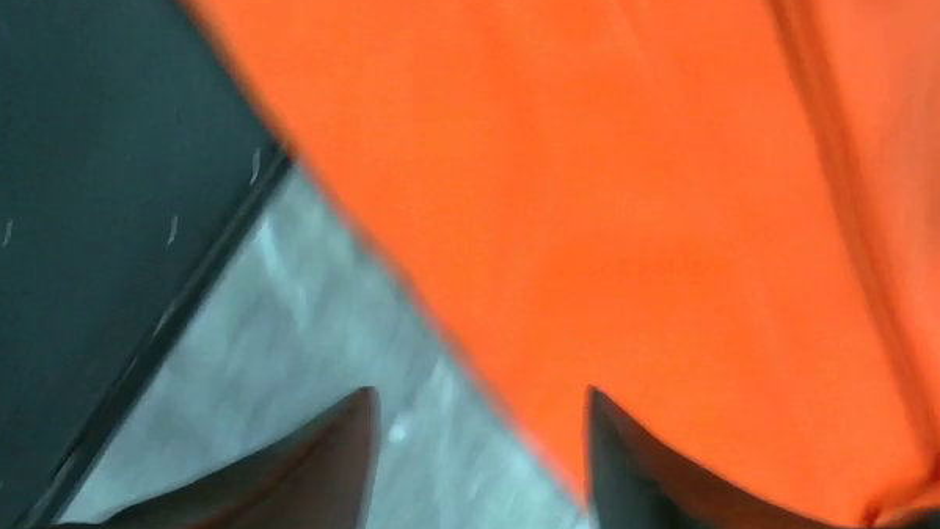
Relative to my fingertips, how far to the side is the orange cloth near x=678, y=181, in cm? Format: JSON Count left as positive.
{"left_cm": -6.4}
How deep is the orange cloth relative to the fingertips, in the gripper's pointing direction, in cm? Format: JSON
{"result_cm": 8.6}
